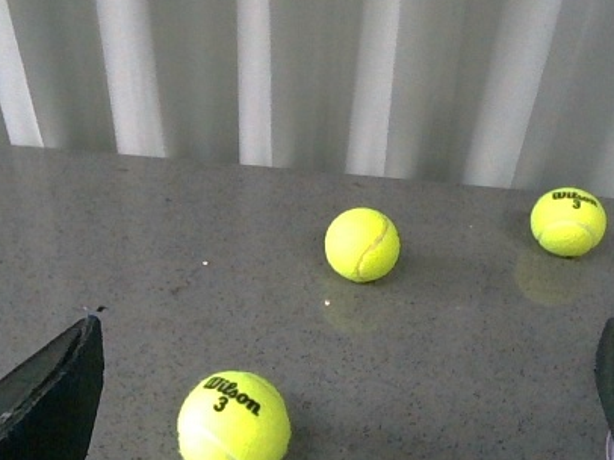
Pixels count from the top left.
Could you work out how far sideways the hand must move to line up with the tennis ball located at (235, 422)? 40mm left
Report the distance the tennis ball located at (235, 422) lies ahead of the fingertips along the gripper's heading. Around 165mm
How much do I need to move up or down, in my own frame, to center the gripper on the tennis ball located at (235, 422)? 208mm down
